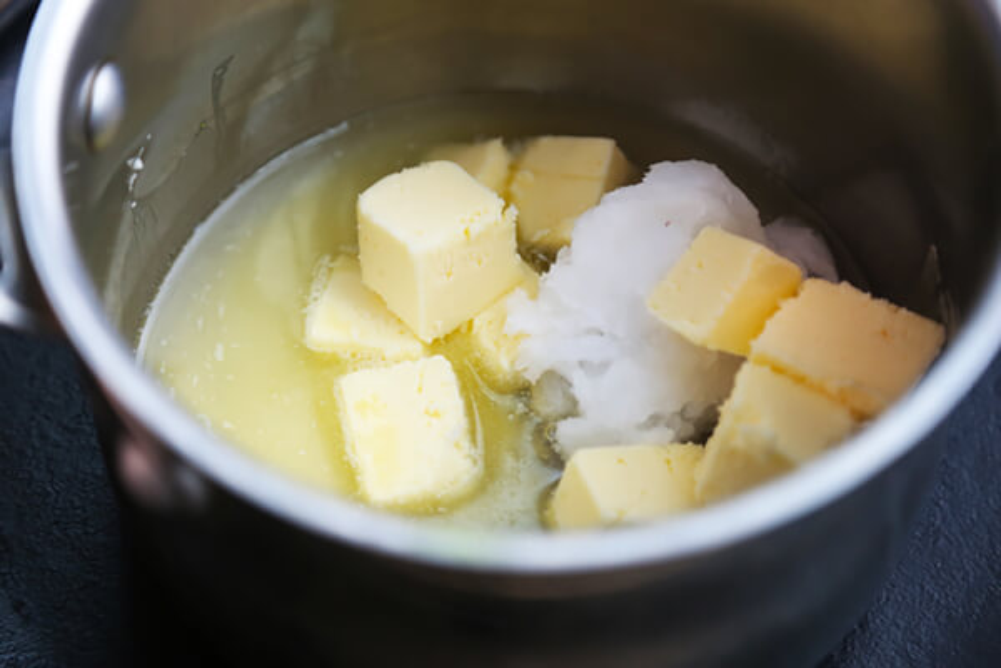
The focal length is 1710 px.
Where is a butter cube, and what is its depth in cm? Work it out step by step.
Location: (848, 344)
Edges: (764, 329), (933, 359)
Size in the image = sqrt((933 - 764)^2 + (359 - 329)^2) = 172 px
Physical size: about 3.0 cm
Depth = focal length * physical size / size in the image = 1710 * 3.0 / 172 = 29.8 cm
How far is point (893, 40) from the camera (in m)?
0.328
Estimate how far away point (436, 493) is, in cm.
31.4
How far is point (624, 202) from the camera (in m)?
0.346
